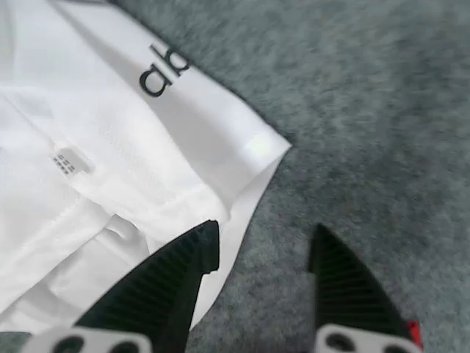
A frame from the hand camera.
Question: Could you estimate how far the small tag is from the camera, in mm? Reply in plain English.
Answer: Its depth is about 171mm.

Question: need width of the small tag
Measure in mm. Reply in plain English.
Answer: Maybe 15mm.

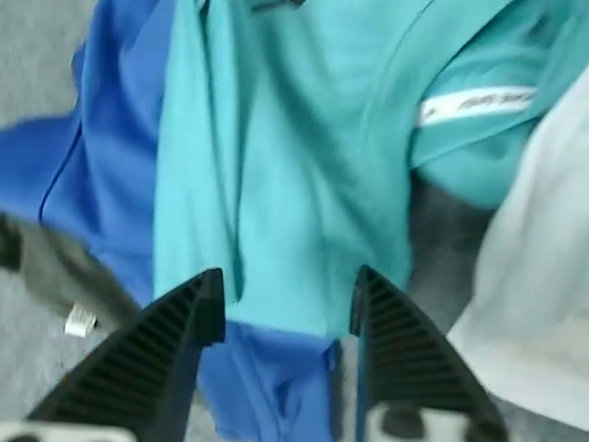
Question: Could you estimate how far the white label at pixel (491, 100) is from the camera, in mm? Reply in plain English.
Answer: Its depth is about 181mm.

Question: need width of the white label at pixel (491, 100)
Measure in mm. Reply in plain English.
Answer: Maybe 11mm.

